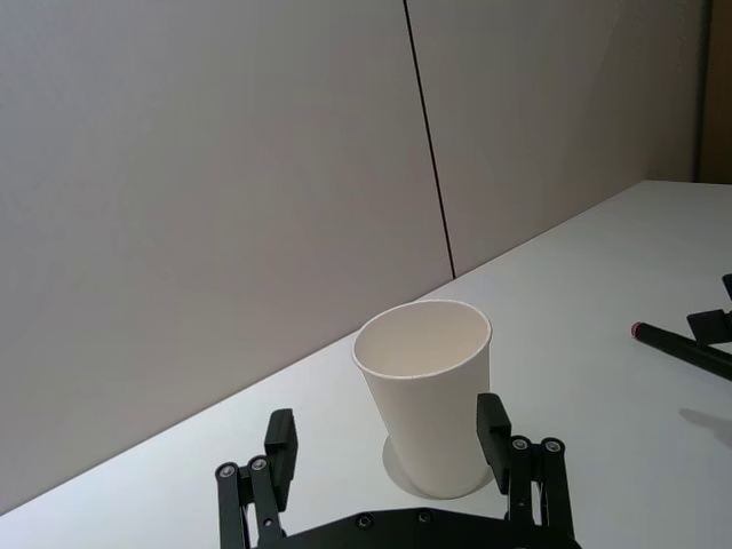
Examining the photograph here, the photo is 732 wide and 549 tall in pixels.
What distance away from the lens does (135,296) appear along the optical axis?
38.4 cm

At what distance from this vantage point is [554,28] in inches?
21.80

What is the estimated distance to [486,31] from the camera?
506 millimetres

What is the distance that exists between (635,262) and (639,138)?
0.975 feet

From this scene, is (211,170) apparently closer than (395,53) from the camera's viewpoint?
Yes

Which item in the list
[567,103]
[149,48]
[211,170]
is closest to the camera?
[149,48]

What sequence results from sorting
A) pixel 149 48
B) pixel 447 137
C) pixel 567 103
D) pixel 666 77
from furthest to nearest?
pixel 666 77
pixel 567 103
pixel 447 137
pixel 149 48

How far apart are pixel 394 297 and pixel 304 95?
242 millimetres

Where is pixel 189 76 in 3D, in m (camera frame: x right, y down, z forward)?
(-0.147, -0.157, 0.368)

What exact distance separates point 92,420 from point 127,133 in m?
0.245

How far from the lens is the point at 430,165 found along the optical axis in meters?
0.513

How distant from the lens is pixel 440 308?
0.996ft

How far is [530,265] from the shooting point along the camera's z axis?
0.559 meters

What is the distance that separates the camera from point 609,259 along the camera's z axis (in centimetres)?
53.2

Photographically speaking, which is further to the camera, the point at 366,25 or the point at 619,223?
the point at 619,223

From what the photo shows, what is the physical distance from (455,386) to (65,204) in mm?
317

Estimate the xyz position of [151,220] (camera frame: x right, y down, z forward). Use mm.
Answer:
(-182, -39, 378)

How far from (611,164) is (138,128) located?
63.9 cm

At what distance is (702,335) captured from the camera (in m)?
0.258

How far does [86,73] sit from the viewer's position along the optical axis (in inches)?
13.04

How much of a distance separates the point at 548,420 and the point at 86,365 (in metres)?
0.373

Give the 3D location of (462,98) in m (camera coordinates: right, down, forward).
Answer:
(0.107, -0.192, 0.513)

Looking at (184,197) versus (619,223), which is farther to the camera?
(619,223)
